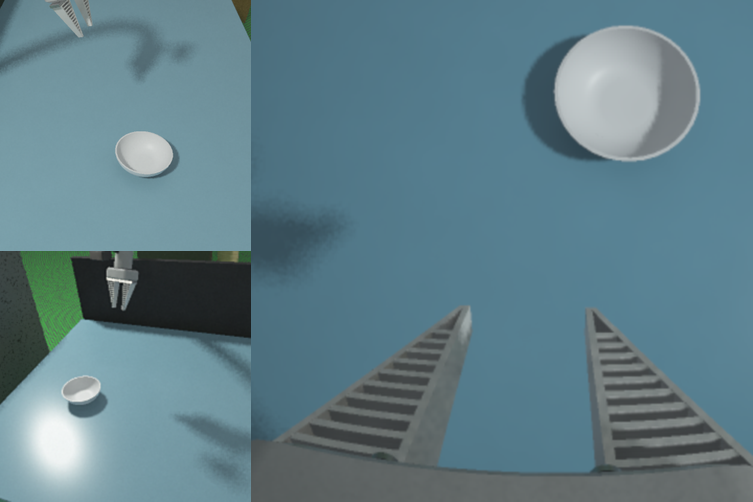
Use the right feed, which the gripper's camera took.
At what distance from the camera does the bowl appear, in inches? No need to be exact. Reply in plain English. The distance between the camera and the bowl comes out to 17 inches.
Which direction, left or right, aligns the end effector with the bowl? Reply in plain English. With the gripper as reference, the bowl sits to the right.
